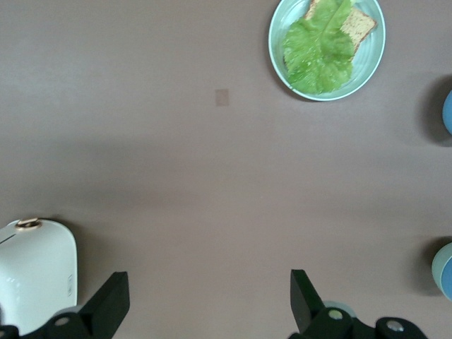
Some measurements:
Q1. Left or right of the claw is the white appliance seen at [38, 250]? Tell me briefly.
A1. left

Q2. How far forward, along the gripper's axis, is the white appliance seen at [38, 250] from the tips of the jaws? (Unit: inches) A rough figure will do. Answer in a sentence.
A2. I'd say 11 inches.

